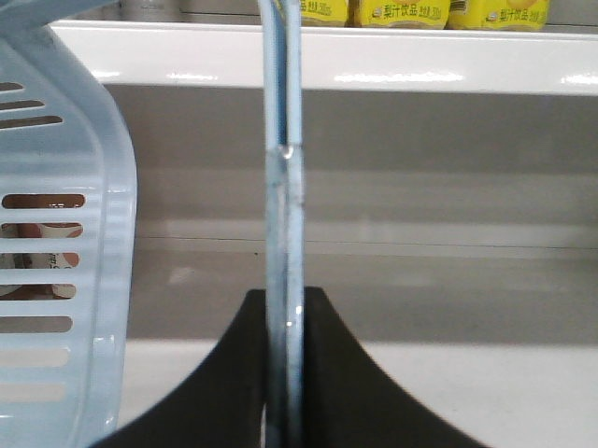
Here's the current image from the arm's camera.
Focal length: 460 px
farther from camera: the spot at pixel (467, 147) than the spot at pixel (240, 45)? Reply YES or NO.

YES

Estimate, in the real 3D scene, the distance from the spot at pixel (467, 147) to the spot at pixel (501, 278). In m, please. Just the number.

0.181

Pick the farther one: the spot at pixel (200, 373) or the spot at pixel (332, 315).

spot at pixel (332, 315)

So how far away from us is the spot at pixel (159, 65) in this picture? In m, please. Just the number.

0.251

